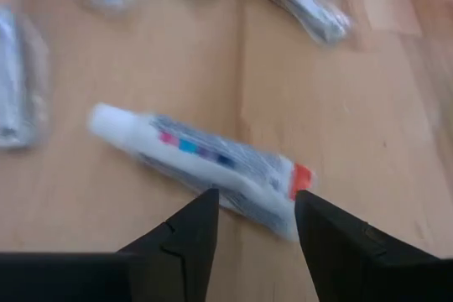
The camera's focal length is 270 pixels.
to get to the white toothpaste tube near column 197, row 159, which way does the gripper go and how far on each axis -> I'd say 1.0 in to the left, 0.6 in up and 0.2 in forward.
